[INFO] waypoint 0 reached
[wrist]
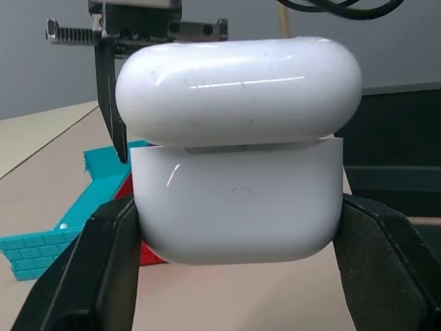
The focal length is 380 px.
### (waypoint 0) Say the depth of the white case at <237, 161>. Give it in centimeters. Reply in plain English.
Roughly 8.2 cm from the viewpoint.

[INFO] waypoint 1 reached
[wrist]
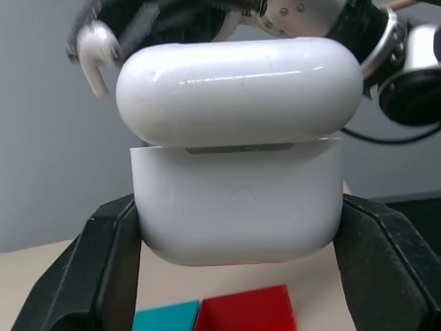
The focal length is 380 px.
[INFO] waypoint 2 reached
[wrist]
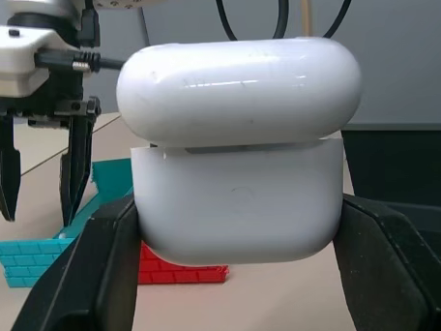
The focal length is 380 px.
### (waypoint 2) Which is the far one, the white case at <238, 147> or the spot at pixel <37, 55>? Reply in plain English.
The spot at pixel <37, 55>, I'd say.

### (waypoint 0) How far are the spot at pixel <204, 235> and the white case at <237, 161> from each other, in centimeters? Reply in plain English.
Just about 1.8 cm.

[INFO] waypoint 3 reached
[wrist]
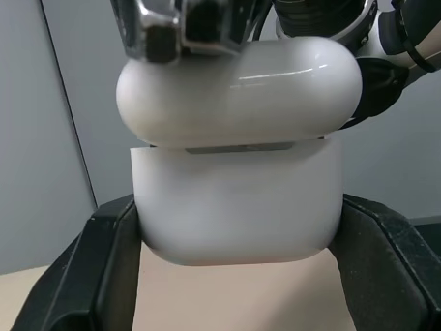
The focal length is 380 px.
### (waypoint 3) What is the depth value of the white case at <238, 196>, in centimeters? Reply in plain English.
I'd say 8.2 cm.

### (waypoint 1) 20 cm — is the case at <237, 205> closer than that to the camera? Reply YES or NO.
YES

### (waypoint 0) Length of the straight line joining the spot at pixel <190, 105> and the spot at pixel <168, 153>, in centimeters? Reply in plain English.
I get 1.5 cm.

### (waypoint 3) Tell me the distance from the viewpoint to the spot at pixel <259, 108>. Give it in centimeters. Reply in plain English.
7.1 cm or so.

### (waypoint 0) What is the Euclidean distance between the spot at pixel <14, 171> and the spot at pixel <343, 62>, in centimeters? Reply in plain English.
I'd say 46.7 cm.

